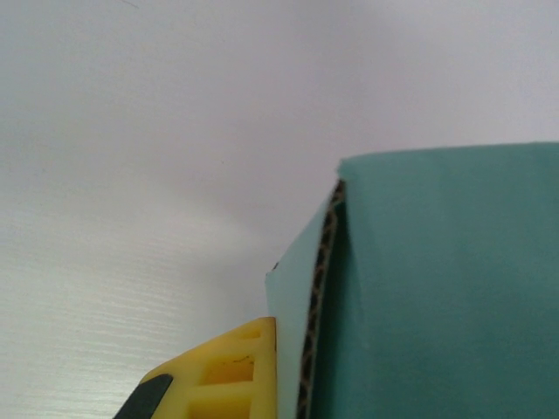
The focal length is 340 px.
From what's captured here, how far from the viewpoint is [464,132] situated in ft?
0.962

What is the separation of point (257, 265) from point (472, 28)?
29.1 centimetres

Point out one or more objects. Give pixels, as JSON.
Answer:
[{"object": "card", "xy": [446, 288]}]

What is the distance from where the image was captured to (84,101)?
7.04 inches

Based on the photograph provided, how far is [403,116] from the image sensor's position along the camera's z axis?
0.266 meters

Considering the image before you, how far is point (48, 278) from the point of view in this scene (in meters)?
0.167

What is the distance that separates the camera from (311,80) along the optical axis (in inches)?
9.26

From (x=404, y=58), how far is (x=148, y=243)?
9.34 inches

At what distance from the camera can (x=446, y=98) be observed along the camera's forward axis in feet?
0.944

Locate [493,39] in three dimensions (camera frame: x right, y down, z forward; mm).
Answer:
(203, -159, 318)

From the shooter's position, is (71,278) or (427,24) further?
(427,24)

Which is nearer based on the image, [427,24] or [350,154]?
[350,154]

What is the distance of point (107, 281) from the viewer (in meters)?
0.178

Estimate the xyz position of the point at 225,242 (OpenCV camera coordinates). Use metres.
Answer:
(-0.030, 0.019, 0.204)

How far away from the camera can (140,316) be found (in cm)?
18.3

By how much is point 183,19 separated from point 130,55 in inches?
1.58

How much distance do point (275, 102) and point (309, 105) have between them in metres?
0.025
